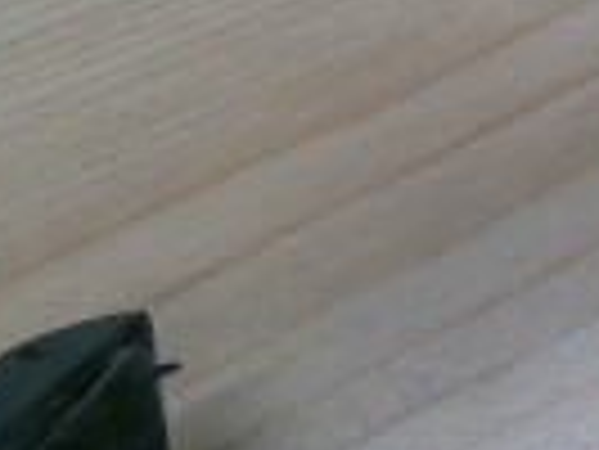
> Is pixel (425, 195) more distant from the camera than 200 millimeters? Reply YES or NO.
NO.
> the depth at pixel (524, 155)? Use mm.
111
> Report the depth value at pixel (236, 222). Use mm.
115
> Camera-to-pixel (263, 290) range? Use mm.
110
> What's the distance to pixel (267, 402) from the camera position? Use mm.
103
